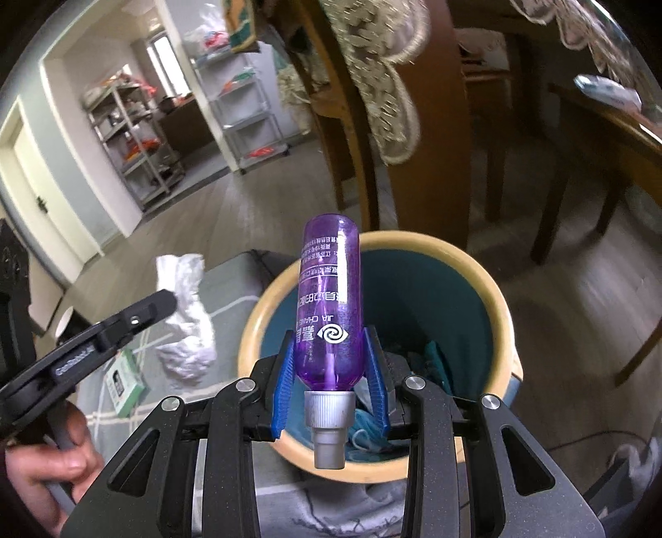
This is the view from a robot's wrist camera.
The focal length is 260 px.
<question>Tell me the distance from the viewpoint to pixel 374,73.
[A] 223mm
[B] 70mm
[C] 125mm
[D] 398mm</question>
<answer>[A]</answer>
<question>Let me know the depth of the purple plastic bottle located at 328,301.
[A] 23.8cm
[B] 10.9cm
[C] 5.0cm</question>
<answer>[B]</answer>
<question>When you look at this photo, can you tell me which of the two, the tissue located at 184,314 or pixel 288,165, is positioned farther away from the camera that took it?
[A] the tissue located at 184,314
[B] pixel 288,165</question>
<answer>[B]</answer>
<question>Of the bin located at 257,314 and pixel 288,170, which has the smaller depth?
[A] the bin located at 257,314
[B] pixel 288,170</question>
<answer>[A]</answer>
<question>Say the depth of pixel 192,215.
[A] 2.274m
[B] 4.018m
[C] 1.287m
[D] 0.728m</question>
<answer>[C]</answer>
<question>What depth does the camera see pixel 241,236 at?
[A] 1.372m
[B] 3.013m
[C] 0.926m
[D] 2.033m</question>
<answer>[C]</answer>
